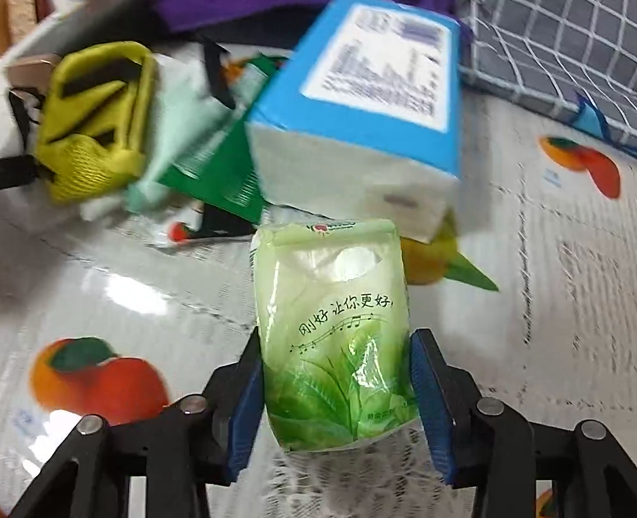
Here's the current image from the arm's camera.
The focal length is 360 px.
- farther one between the surface at (x=535, y=190) and the surface at (x=74, y=181): surface at (x=535, y=190)
- closest between the surface at (x=513, y=299) and the surface at (x=277, y=458): surface at (x=277, y=458)
- farther from viewpoint the surface at (x=170, y=376) vs the surface at (x=223, y=204): surface at (x=223, y=204)
